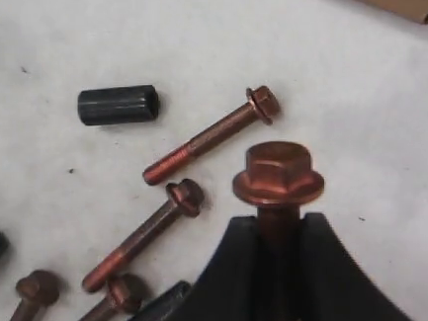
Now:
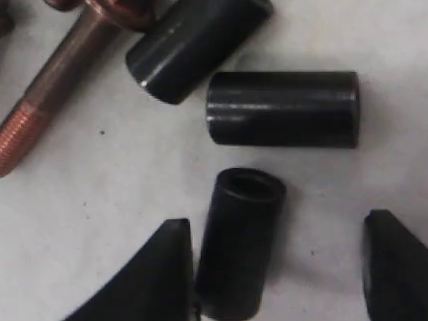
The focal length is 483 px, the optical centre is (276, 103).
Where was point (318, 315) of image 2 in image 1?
out of view
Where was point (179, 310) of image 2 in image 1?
on the gripper
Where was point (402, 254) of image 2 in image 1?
on the gripper
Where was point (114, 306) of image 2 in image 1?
on the gripper
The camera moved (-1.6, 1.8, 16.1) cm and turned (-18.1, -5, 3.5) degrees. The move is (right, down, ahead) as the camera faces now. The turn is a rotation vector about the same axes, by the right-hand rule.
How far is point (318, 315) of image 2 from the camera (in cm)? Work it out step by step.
Same point in image 1: out of view, so can't triangulate
Depth by eye ≈ 13.1 cm
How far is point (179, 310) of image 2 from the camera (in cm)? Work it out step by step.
Same point in image 1: it moves with the camera, so can't triangulate
Depth by eye ≈ 10.2 cm
